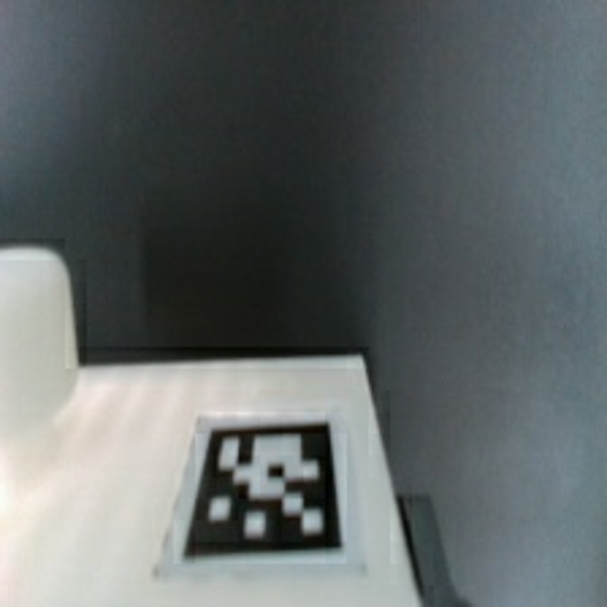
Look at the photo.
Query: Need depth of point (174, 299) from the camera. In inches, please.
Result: The depth is 3.3 in.
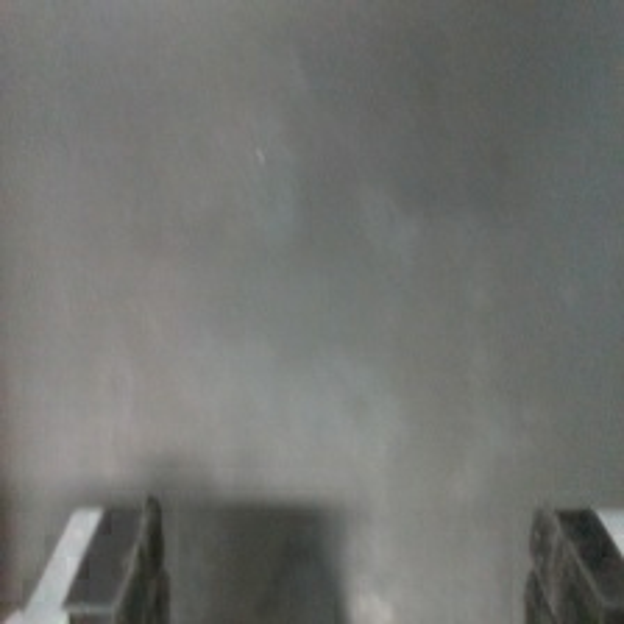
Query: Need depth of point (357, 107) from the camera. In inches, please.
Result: The depth is 4.4 in.
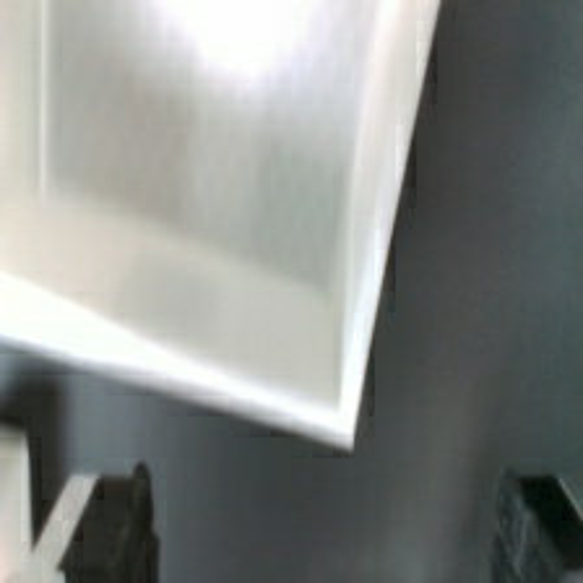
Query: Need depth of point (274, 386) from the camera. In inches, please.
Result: The depth is 4.2 in.
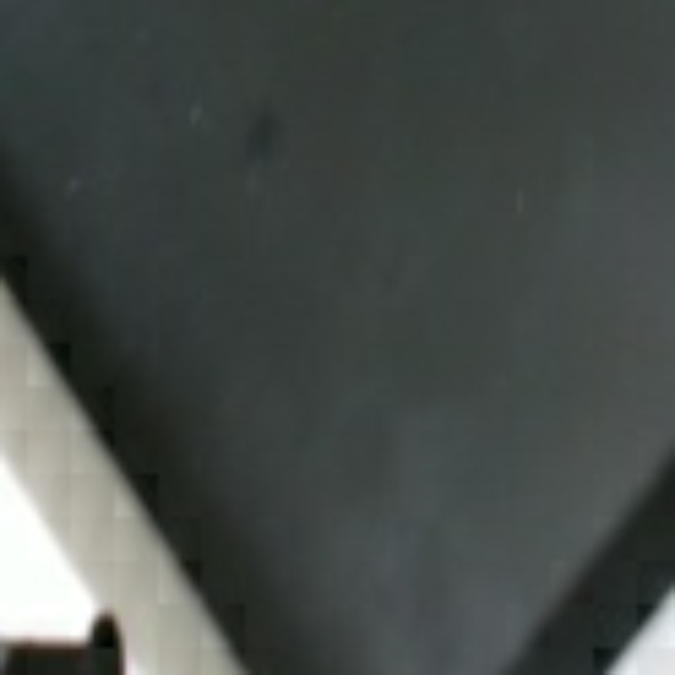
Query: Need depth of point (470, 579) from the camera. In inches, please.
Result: The depth is 8.9 in.
